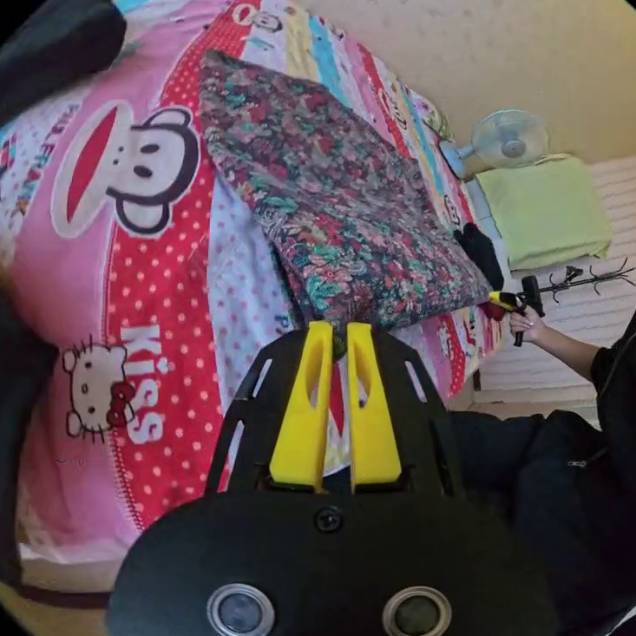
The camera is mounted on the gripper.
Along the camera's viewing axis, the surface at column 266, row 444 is 6.8 centimeters out.
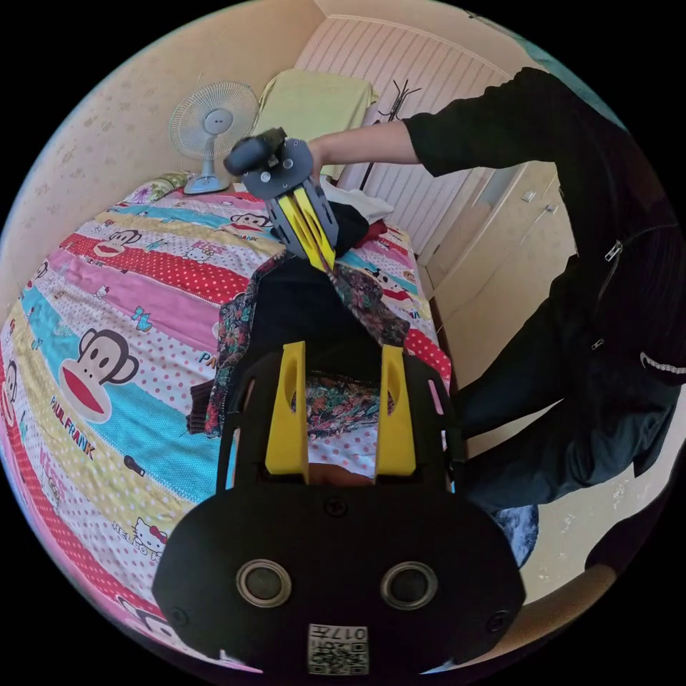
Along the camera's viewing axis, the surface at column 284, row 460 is 6.3 centimeters out.
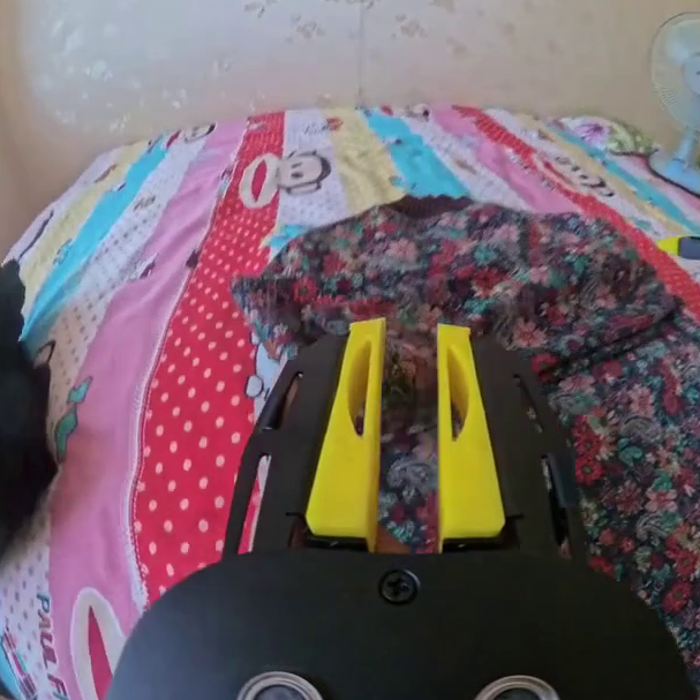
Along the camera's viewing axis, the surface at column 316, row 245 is 35.2 centimeters out.
